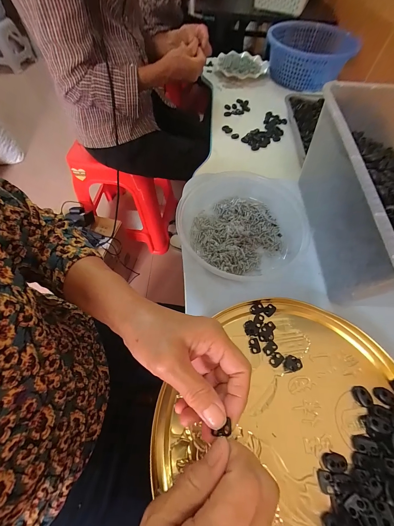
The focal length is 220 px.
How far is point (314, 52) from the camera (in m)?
0.679
